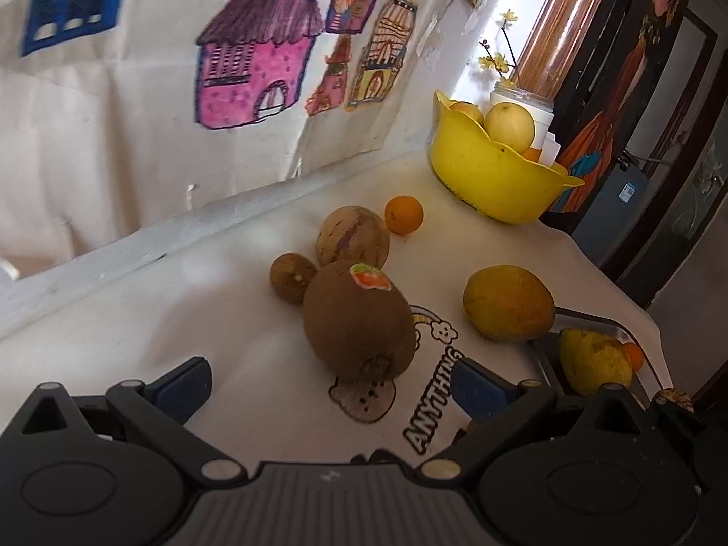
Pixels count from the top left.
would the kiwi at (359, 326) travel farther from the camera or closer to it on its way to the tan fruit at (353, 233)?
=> Farther.
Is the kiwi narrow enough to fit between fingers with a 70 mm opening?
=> Yep.
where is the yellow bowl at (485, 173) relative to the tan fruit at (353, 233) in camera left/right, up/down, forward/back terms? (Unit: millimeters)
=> 156 mm right, 83 mm up, 151 mm forward.
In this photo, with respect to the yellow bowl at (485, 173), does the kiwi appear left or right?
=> Left.
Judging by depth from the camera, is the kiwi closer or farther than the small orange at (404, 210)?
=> Closer.
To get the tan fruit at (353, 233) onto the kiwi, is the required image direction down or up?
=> Down.
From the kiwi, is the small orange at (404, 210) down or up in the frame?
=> Up.
